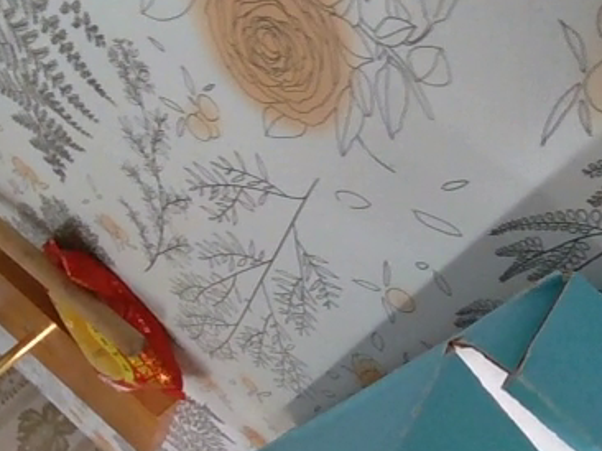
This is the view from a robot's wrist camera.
How far is the spot at pixel 400,65 from me, looking through this camera? Use centimeters. Digits only. -> 13.4
depth from camera for the spot at pixel 145,241
Use centimeters. Digits only. -> 26.8
am i right that the spot at pixel 398,203 is further from camera than the spot at pixel 46,445 -> no
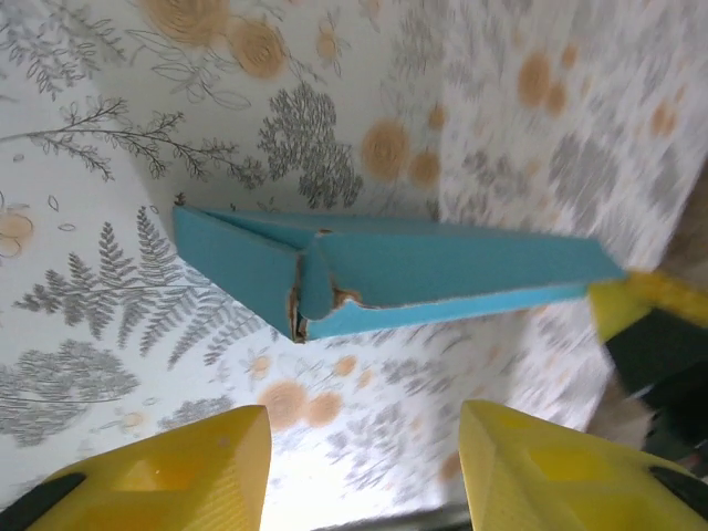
How far is the spot at pixel 134,104 from me, looking through this camera? Use centimeters. Digits only. -> 20.2
depth from camera for the spot at pixel 324,166
Use centimeters. Digits only. -> 27.3
am i right that the spot at pixel 269,277 is further from camera than the spot at pixel 659,247 -> no
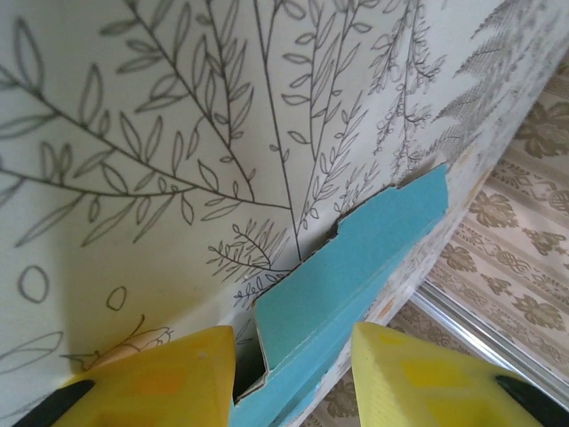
How far is the spot at pixel 123,384 from me, looking through this camera? Use centimeters. Digits only. -> 6.4
depth from camera for the spot at pixel 151,372
Use centimeters. Digits only. -> 7.1
am i right that the spot at pixel 72,282 is further from camera than the spot at pixel 387,229 -> no
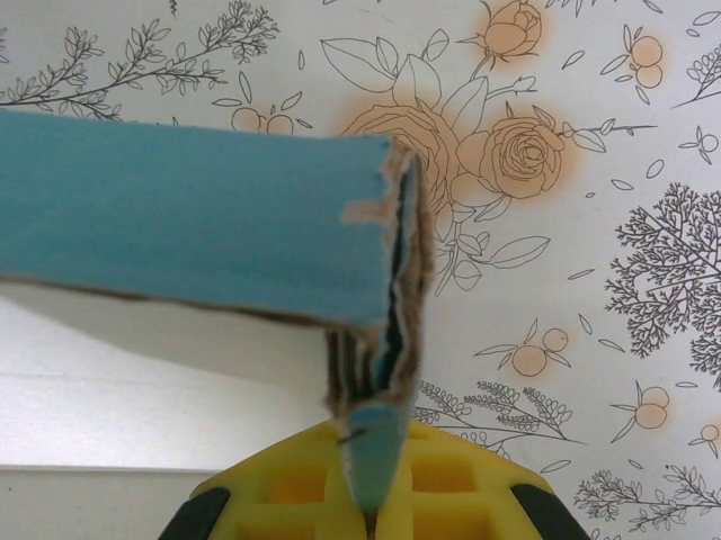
How far is the spot at pixel 492,447 from me, looking through this camera? Use centimeters. Digits only. -> 14.8
depth from camera for the spot at pixel 674,123
Use centimeters. Digits only. -> 14.3
